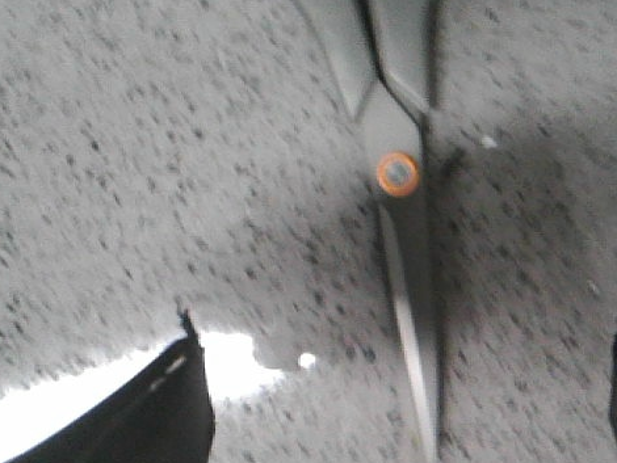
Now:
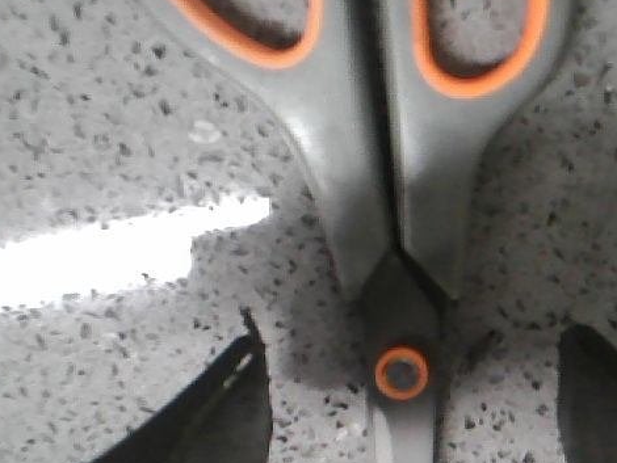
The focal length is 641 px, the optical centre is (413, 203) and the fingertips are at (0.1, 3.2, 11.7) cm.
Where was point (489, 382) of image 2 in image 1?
[462, 189]
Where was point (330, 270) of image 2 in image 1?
[335, 114]
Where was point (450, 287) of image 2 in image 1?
[424, 107]
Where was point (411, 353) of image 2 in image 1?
[402, 156]
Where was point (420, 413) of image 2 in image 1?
[415, 206]
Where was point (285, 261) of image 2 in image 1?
[301, 112]
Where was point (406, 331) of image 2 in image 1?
[396, 142]
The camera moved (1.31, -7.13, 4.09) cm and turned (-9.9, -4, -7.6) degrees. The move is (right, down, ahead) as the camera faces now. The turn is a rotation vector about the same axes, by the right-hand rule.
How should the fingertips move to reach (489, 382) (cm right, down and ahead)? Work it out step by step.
Match in image 1: (462, 189)
Lens distortion: small
With the camera's turn undone = (462, 189) rotated by (9.9, 4, 7.6) degrees = (518, 86)
Disparity in y = 86 - 382 = -296 px
Pixels from centre = 86 - 203 = -117 px
Depth = (focal length × move down - pixels from centre × move ahead) / disparity = (641 × (-7.13) - (-117) × 4.09) / (-296) = (-4570.33 - (-478.53)) / (-296) = -4091.8 / (-296) = 13.8 cm
Right of the camera = (x - centre x) × depth / focal length = (489 - 413) × 13.8 / 641 = 1.6 cm
Down from the camera = (y - centre y) × depth / focal length = (382 - 203) × 13.8 / 641 = 3.9 cm
Offset = (right, down, depth) - fingertips = (1.6, 3.9, 13.8) - (0.1, 3.2, 11.7) = (1.5, 0.7, 2.1) cm
Between the fingers? no
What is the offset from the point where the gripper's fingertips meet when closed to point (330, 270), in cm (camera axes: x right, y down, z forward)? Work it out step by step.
Match in image 1: (335, 114)
Lens distortion: small
With the camera's turn undone = (335, 114) rotated by (9.9, 4, 7.6) degrees = (398, -9)
Disparity in y = -9 - 270 = -279 px
Pixels from centre = -9 - 203 = -212 px
Depth = (focal length × move down - pixels from centre × move ahead) / disparity = (641 × (-7.13) - (-212) × 4.09) / (-279) = (-4570.33 - (-867.08)) / (-279) = -3703.25 / (-279) = 13.3 cm
Right of the camera = (x - centre x) × depth / focal length = (330 - 413) × 13.3 / 641 = -1.7 cm
Down from the camera = (y - centre y) × depth / focal length = (270 - 203) × 13.3 / 641 = 1.4 cm
Offset = (right, down, depth) - fingertips = (-1.7, 1.4, 13.3) - (0.1, 3.2, 11.7) = (-1.8, -1.8, 1.6) cm
Between the fingers? no
